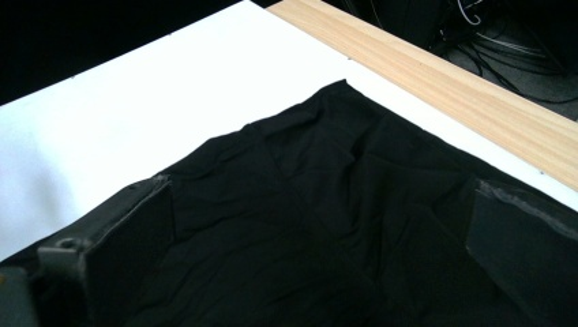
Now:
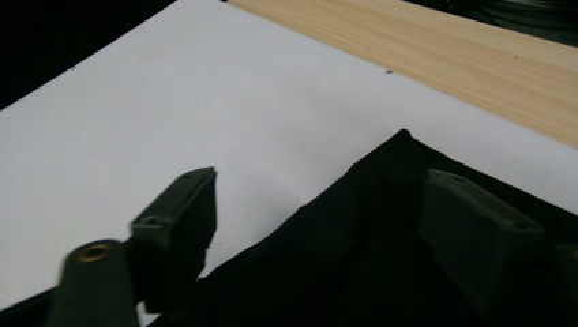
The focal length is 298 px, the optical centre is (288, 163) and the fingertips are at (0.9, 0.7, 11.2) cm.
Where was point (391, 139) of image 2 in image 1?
[333, 83]
